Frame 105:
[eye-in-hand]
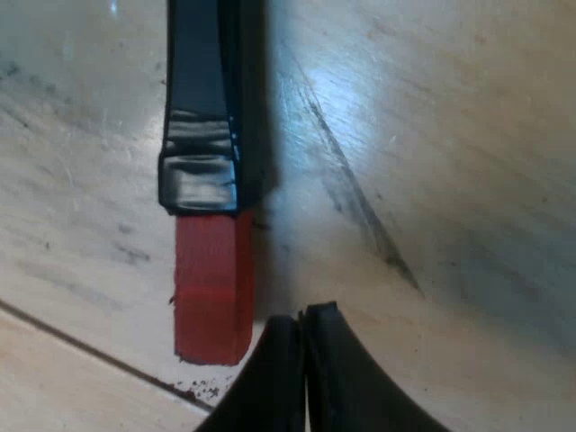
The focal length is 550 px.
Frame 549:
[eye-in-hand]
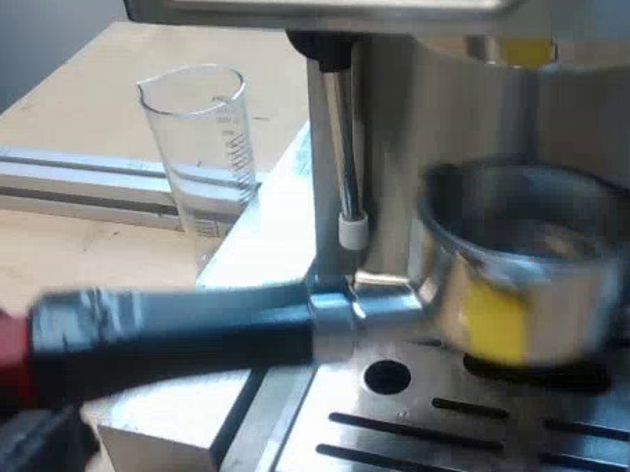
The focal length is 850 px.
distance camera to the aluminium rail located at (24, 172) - 22 in
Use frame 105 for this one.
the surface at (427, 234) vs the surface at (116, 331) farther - the surface at (116, 331)
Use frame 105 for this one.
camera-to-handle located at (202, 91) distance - 6 in
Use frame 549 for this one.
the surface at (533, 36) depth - 7 in
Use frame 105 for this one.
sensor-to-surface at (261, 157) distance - 7 in
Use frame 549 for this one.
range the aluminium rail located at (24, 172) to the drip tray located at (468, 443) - 14 in
